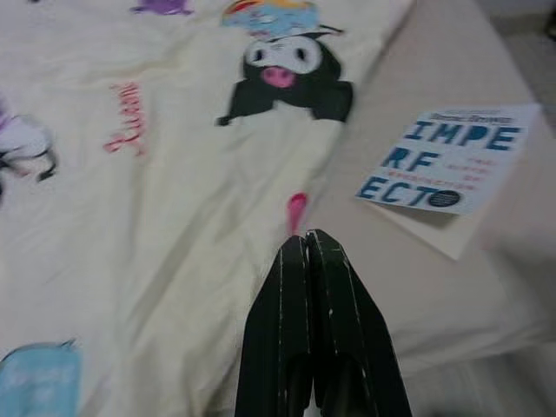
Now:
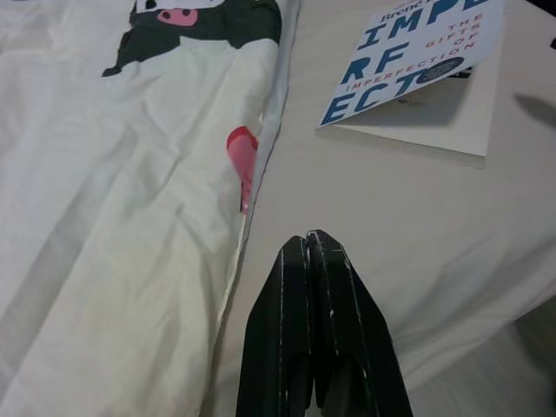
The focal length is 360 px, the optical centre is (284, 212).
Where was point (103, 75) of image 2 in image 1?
[217, 123]
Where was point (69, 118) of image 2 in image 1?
[190, 152]
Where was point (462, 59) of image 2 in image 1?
[459, 199]
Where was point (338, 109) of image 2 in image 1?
[371, 189]
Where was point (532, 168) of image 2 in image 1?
[485, 279]
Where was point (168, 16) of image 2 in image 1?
[269, 75]
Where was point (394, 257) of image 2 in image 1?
hidden
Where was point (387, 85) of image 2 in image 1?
[409, 187]
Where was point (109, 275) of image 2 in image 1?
[200, 276]
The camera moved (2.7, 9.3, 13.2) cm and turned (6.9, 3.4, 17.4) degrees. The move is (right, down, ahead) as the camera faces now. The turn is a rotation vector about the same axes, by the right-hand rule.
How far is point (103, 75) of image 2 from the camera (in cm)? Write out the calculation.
In image 1: (217, 123)
Lens distortion: small
Without the rotation = (217, 123) rotated by (-6.9, -3.4, -17.4) degrees = (179, 193)
Shift in y = 193 − 75 = 118 px
Pixels from centre = 193 − 212 = -19 px
Depth = (focal length × move down − pixels from centre × move ahead) / shift = (360 × 9.3 − (-19) × 13.2) / 118 = (3348 − (-250.8)) / 118 = 3598.8 / 118 = 30.5 cm
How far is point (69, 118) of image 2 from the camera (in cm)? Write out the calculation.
In image 1: (190, 152)
Lens distortion: small
Without the rotation = (190, 152) rotated by (-6.9, -3.4, -17.4) degrees = (161, 229)
Shift in y = 229 − 118 = 111 px
Pixels from centre = 229 − 212 = 17 px
Depth = (focal length × move down − pixels from centre × move ahead) / shift = (360 × 9.3 − 17 × 13.2) / 111 = (3348 − 224.4) / 111 = 3123.6 / 111 = 28.1 cm
